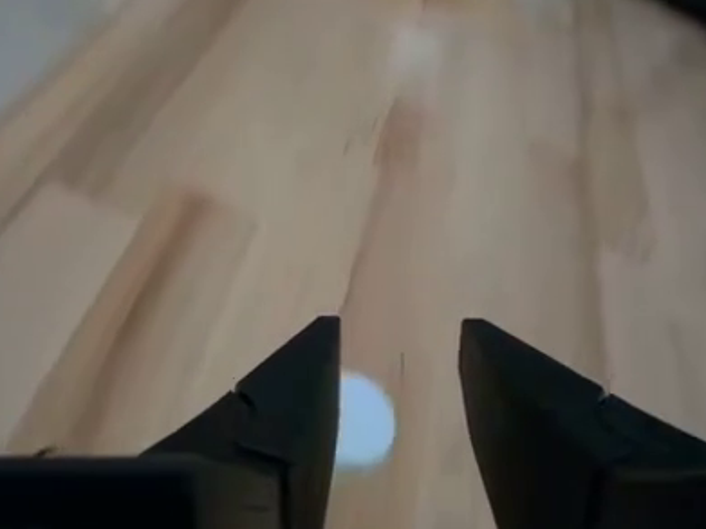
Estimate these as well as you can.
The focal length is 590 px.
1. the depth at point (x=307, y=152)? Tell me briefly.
Roughly 33 centimeters.
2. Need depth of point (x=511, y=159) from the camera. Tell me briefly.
Approximately 38 centimeters.
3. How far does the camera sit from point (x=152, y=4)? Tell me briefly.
Maybe 35 centimeters.
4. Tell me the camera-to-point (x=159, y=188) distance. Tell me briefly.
About 28 centimeters from the camera.
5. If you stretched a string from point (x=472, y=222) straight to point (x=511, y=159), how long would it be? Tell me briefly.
About 7 centimeters, straight-line.
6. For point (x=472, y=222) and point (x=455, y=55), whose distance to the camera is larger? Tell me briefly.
Point (x=455, y=55), by depth.
